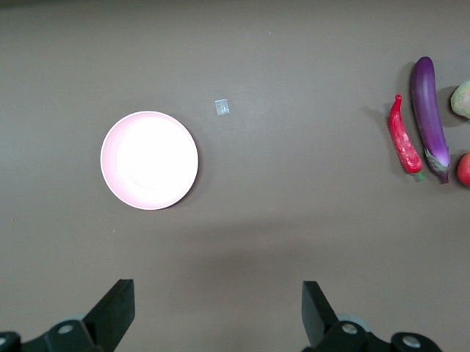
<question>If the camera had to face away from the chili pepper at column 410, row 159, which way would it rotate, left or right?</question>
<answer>left</answer>
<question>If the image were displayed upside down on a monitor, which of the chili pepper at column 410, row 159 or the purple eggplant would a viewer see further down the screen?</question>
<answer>the purple eggplant</answer>
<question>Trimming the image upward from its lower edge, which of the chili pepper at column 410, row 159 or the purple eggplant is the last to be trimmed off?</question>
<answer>the purple eggplant</answer>
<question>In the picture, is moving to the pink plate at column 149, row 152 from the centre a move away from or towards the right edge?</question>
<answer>away from</answer>
